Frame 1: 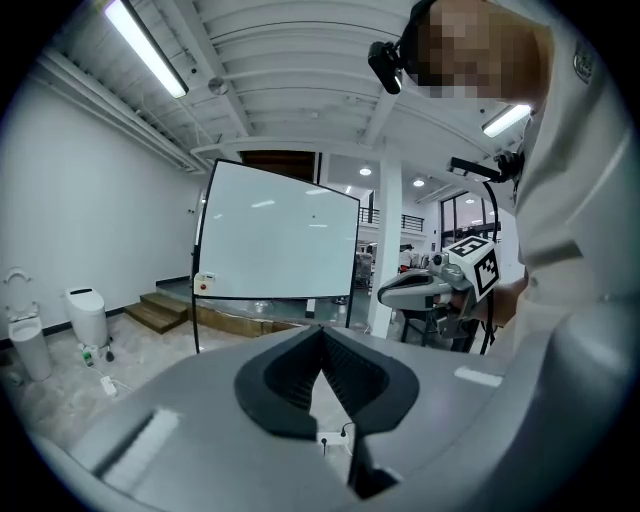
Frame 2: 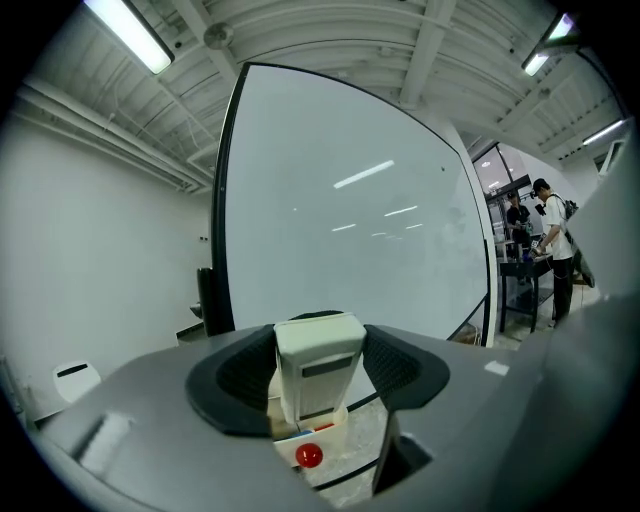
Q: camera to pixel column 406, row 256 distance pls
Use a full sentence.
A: The camera is separated from pixel column 406, row 256 by 320 mm.
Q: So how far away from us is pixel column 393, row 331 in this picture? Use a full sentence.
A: From the viewpoint of this photo, pixel column 393, row 331 is 75 mm away.
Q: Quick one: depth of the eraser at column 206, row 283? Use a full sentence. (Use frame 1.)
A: From the lens, the eraser at column 206, row 283 is about 712 mm away.
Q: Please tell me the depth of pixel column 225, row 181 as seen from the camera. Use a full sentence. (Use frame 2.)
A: The camera sees pixel column 225, row 181 at a depth of 198 mm.
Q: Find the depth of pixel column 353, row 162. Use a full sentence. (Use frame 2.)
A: The distance between the lens and pixel column 353, row 162 is 292 mm.
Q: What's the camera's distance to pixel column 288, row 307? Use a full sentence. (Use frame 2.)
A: Pixel column 288, row 307 is at a depth of 218 mm.
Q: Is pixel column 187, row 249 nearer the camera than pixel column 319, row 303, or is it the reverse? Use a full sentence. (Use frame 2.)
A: Of pixel column 187, row 249 and pixel column 319, row 303, the camera is closer to pixel column 319, row 303.
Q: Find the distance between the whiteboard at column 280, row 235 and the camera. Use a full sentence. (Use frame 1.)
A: The whiteboard at column 280, row 235 sits 1010 mm from the camera.
